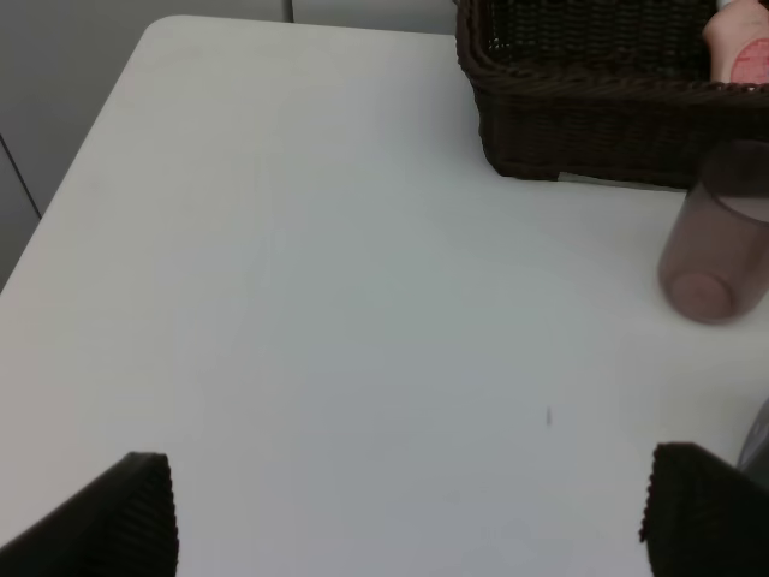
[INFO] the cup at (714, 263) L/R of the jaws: Right
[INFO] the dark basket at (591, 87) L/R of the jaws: Right
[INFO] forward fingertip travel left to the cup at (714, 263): 288 mm
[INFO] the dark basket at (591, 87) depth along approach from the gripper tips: 359 mm
